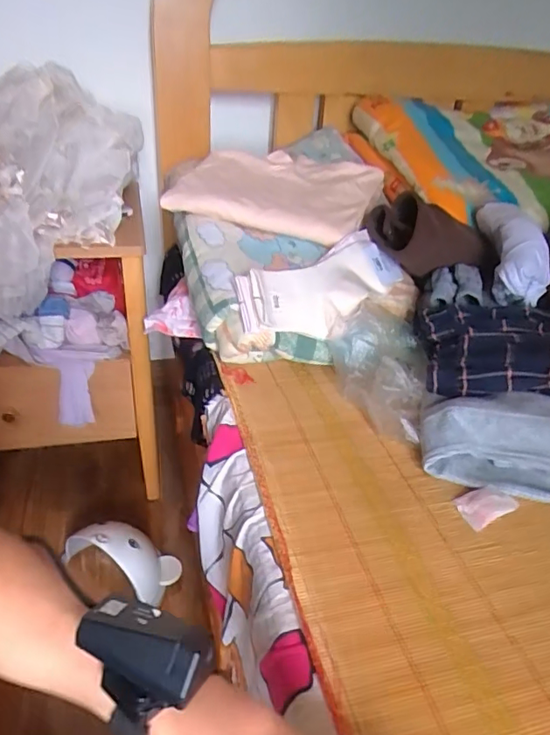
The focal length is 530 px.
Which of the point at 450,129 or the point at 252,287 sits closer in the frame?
the point at 252,287

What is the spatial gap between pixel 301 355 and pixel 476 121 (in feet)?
2.518

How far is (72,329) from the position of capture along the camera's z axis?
837 mm

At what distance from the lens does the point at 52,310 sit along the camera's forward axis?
80.8 centimetres

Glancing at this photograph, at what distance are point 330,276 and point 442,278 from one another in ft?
0.540

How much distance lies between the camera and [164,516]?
3.408 ft

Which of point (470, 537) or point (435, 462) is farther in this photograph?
point (435, 462)

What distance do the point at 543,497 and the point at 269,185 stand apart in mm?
605

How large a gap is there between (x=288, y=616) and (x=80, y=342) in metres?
0.589

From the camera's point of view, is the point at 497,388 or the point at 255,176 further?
the point at 255,176

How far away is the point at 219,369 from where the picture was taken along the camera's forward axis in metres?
0.692

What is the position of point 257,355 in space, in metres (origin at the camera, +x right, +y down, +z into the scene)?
(-0.023, -0.015, 0.696)

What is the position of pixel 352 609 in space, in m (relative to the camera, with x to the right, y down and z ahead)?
(0.060, 0.186, 0.410)

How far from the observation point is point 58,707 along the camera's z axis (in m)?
0.701

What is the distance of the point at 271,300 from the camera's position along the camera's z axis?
645mm

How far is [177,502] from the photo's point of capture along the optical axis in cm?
105.2

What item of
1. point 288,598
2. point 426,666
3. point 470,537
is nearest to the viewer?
point 426,666

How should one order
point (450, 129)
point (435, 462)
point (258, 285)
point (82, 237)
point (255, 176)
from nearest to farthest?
point (435, 462), point (258, 285), point (82, 237), point (255, 176), point (450, 129)

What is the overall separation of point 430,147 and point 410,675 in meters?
0.976

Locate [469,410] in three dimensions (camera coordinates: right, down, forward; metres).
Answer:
(0.200, 0.045, 0.553)

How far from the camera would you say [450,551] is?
465 millimetres

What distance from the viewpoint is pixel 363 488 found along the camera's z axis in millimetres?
522

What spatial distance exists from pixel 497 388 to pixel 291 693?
374 millimetres
